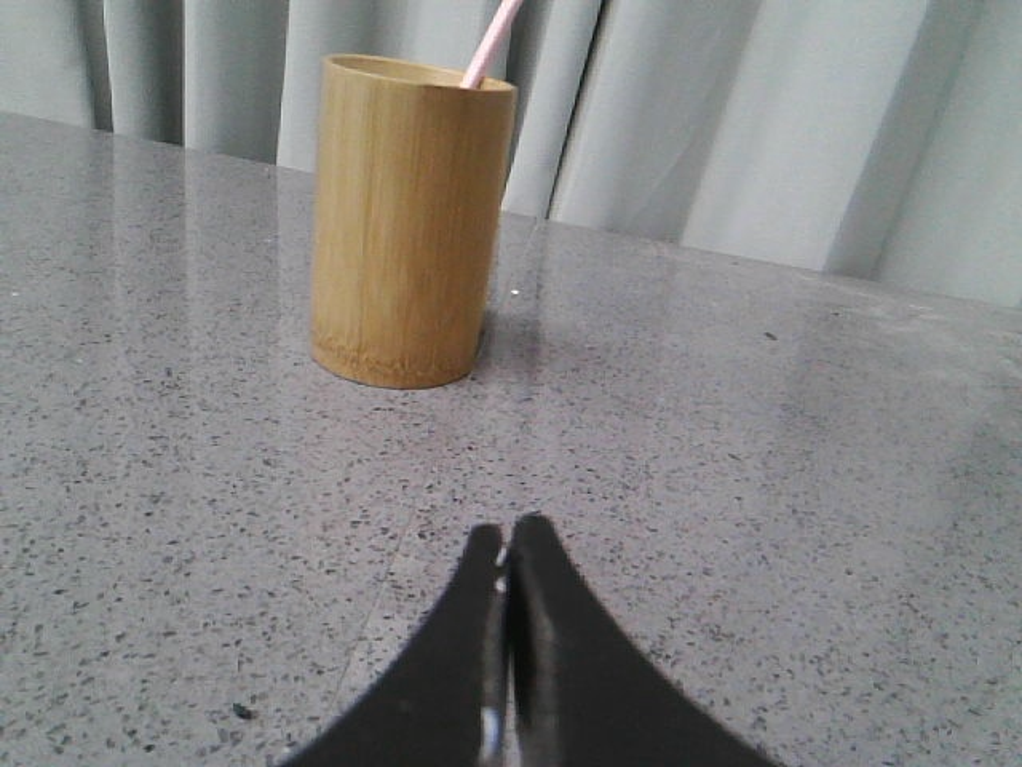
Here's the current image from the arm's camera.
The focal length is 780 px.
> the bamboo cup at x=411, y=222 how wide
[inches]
3.0 in
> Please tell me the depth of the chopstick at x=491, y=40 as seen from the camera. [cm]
35.4 cm
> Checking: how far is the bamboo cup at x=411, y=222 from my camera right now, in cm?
31.1 cm
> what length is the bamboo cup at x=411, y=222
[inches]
5.7 in
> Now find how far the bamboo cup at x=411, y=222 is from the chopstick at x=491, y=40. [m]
0.103 m
